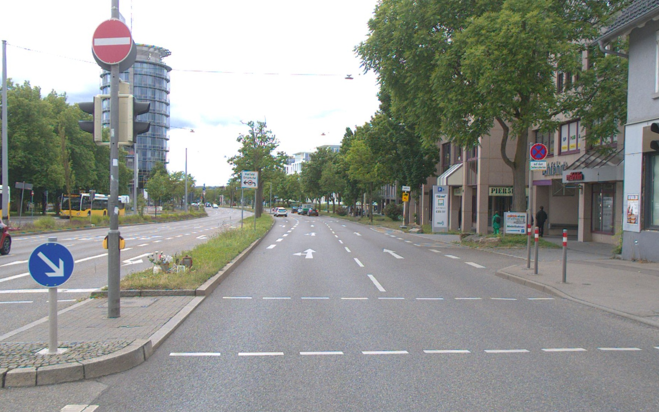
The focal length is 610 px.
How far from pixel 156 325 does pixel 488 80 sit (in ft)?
55.8

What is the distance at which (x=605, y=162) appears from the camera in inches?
1058

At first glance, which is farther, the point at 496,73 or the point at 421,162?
the point at 421,162

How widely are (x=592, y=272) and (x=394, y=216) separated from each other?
184 ft

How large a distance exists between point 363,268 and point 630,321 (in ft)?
27.7

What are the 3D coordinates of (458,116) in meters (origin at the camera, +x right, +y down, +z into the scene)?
(5.04, -3.33, 23.94)

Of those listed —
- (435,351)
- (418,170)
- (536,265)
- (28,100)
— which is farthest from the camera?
(28,100)

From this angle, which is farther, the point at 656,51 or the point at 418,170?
the point at 418,170

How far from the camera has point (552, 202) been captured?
37805mm

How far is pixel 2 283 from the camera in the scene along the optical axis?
43.2 ft

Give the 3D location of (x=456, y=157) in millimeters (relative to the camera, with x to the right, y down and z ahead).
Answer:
(9433, -3412, 45536)

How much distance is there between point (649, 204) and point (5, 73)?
3498 centimetres

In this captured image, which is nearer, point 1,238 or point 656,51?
point 656,51

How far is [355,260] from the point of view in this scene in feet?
63.0

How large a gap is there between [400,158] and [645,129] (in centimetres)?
3298

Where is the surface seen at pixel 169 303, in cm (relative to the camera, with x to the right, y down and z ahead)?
(-251, 146, 957)

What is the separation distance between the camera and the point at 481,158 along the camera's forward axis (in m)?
38.1

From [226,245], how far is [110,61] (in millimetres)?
14158

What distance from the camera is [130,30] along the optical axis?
835 cm

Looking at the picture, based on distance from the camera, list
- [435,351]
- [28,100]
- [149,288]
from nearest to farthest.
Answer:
[435,351] < [149,288] < [28,100]

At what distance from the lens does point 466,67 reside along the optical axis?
74.1 feet

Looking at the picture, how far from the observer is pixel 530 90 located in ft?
86.0

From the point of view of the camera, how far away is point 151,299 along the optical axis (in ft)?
33.0
